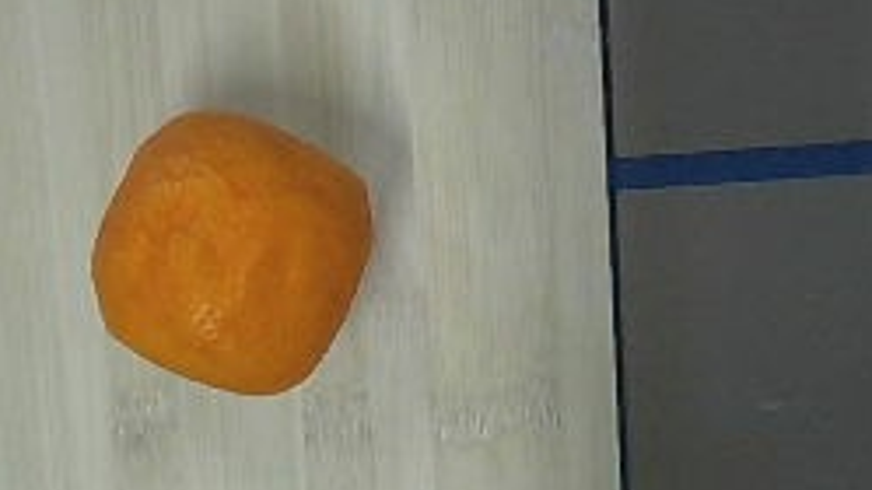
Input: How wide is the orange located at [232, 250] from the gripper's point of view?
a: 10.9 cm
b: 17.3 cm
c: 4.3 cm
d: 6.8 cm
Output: d: 6.8 cm
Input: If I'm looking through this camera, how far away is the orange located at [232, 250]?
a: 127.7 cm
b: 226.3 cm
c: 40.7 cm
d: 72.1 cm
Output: c: 40.7 cm
